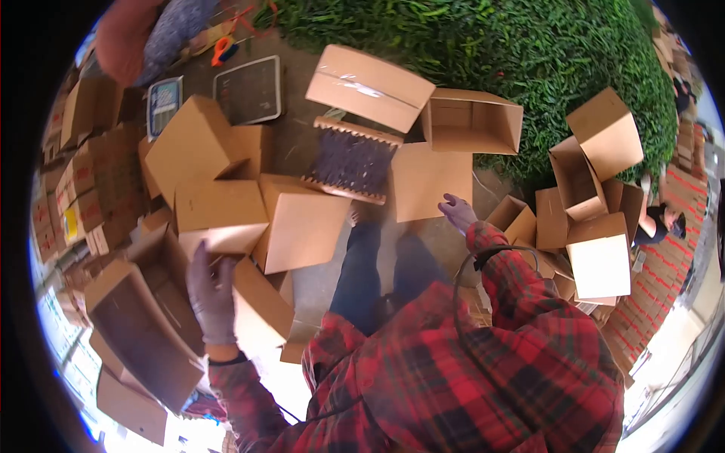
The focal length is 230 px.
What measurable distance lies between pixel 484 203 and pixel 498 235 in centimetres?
84.1

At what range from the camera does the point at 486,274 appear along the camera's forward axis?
399mm

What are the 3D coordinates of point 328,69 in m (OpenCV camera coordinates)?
(-0.157, -0.469, 0.542)

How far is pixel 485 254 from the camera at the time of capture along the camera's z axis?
41.9cm

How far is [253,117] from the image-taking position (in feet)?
2.496

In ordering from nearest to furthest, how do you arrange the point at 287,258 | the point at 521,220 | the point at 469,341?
the point at 469,341, the point at 287,258, the point at 521,220

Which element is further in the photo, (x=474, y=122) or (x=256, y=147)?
(x=474, y=122)

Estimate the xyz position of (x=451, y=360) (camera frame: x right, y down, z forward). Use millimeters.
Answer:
(76, 144, 221)

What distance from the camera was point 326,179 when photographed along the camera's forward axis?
777 millimetres

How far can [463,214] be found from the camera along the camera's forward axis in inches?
20.00

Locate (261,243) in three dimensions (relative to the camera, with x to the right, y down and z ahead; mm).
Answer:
(-422, 43, 724)

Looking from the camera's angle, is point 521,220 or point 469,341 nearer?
point 469,341

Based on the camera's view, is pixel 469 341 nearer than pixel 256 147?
Yes

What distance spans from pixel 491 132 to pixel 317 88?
75.3 centimetres

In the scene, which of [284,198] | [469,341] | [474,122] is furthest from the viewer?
[474,122]

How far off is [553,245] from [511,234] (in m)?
0.232

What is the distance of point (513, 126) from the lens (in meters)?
0.690

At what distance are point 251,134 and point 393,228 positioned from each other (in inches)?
33.62

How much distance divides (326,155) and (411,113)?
31.8 centimetres

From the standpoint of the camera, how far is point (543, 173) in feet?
3.407

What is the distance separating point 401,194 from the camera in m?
0.888

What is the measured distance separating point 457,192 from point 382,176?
0.319 m

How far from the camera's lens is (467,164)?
861 millimetres
